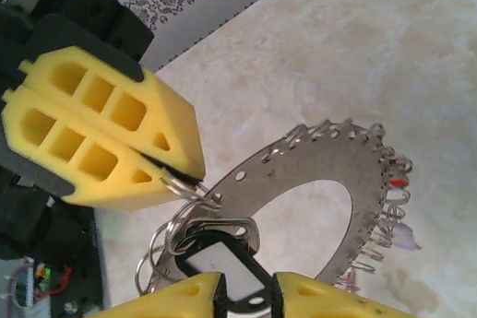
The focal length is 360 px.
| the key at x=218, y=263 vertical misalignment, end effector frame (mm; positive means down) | 27 |
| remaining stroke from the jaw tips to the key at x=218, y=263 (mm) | 39 |
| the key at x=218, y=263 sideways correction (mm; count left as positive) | 12 |
